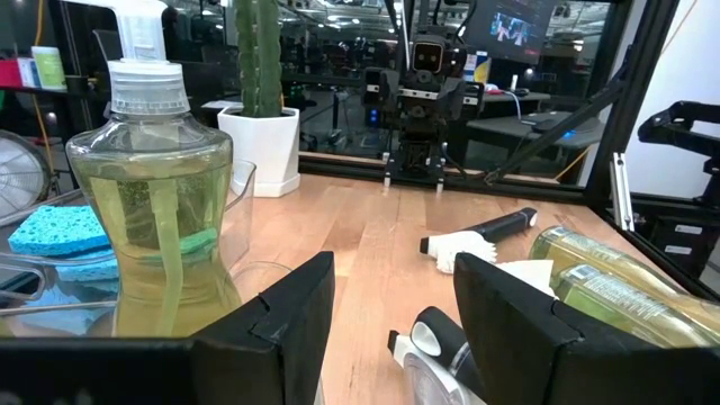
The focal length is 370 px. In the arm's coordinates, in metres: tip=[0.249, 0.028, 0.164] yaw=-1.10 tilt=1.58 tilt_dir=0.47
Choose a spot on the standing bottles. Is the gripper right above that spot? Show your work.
Standing bottles: at (153, 203)
Going straight down, the gripper lands: below the image
Error right in the image ≈ -0.094 m
Error up in the image ≈ 0.039 m
Image right, in the arm's axes = (cos(yaw), sin(yaw)) = (cos(-1.10), sin(-1.10)) = (0.454, -0.891)
Image up, in the arm's axes = (-sin(yaw), cos(yaw)) = (0.891, 0.454)
Move = error right × image right + error up × image up = -0.094 × (0.454, -0.891) + 0.039 × (0.891, 0.454) = (-0.008, 0.101) m
Goal = tip + move = (0.249, 0.028) + (-0.008, 0.101) = (0.241, 0.129) m
Length of the move = √((-0.008)² + 0.101²) = 0.101 m
Lined up (within 0.02 m)? 0.101 ≥ 0.02, so no
